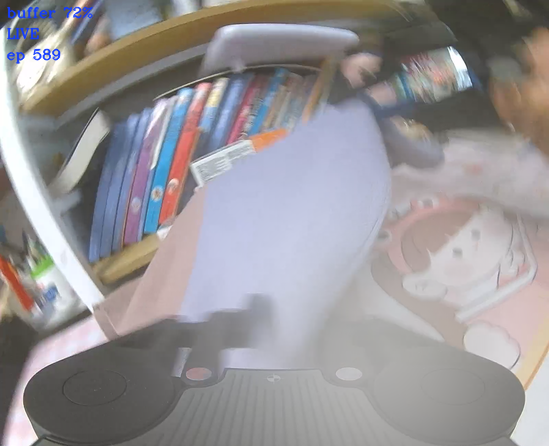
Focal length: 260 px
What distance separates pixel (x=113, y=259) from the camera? 14.1 inches
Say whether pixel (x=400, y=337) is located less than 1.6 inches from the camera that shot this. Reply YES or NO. NO
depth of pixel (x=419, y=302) 6.5 inches
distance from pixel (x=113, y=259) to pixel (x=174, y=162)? 7.3 inches
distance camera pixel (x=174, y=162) 14.4 inches
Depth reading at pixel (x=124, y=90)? 13.0 inches
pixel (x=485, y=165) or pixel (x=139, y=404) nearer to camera Pixel (x=139, y=404)
